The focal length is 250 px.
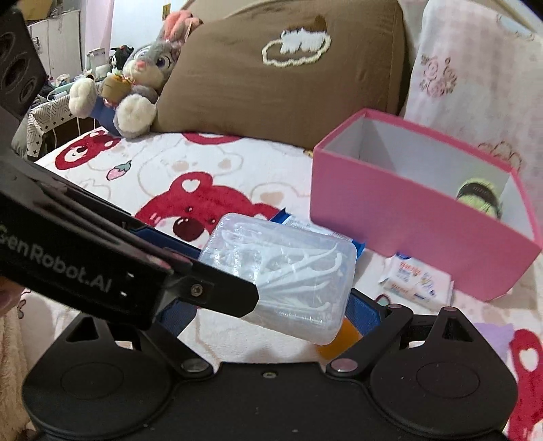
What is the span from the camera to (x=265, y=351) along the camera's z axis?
21.9cm

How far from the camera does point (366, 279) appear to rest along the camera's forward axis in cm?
27.4

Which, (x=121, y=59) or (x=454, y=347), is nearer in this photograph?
(x=454, y=347)

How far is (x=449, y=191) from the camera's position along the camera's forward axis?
35.7 cm

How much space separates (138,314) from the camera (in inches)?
2.45

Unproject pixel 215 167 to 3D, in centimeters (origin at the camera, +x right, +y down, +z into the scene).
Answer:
(-10.2, -12.9, 46.3)

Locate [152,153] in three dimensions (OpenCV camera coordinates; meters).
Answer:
(-0.279, -0.193, 0.535)

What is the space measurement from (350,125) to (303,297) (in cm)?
31.4

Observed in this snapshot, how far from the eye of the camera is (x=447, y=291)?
0.23 metres

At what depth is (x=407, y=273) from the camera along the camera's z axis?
251 mm

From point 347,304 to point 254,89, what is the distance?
485 mm

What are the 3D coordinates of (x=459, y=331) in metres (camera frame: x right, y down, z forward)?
(0.069, 0.035, 0.067)

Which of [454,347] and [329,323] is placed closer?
[454,347]

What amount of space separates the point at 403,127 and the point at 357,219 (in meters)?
0.21

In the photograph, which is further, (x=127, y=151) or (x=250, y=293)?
(x=127, y=151)

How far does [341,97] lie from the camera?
0.38 meters

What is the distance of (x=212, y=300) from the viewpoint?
0.327 feet

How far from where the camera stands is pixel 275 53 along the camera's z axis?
1.356 ft

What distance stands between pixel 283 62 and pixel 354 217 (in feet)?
1.14

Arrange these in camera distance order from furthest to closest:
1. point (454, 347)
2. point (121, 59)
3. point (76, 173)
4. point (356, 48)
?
point (121, 59) > point (76, 173) > point (356, 48) > point (454, 347)

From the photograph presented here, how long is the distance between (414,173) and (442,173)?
0.05 m

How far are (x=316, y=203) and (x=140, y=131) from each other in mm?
570

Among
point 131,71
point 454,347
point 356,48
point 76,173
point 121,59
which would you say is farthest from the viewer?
point 121,59
